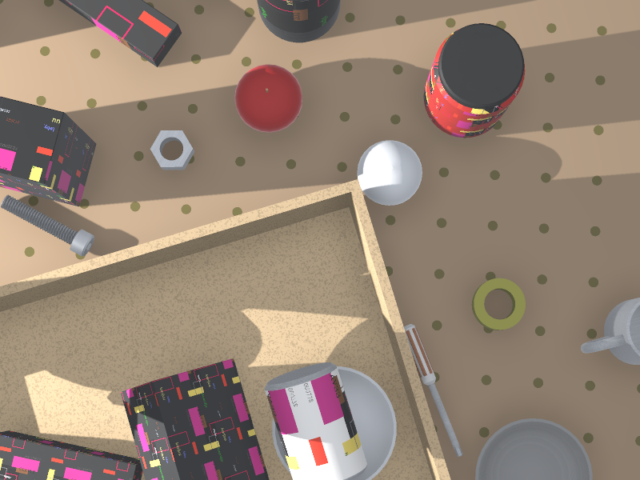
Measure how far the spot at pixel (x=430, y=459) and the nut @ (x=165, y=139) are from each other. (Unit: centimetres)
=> 43
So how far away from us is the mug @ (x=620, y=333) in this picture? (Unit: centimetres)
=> 126
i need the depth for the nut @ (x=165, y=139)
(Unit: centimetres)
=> 134
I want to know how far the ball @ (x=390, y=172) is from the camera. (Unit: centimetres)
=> 128
